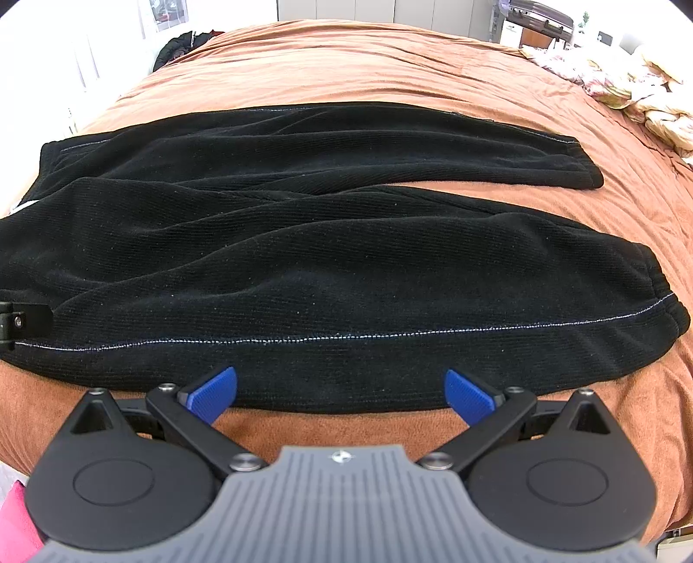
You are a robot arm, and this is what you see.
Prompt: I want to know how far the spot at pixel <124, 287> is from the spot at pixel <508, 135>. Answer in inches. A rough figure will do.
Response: Roughly 20 in.

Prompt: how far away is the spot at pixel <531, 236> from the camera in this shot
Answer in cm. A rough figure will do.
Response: 24 cm.

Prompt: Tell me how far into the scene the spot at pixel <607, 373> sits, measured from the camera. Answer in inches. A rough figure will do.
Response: Depth: 8 in.

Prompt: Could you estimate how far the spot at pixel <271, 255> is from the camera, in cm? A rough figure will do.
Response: Maybe 22 cm.

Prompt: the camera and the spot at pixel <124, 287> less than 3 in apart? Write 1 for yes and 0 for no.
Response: 0

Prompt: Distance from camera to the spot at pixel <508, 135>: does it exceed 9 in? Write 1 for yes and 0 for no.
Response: 1

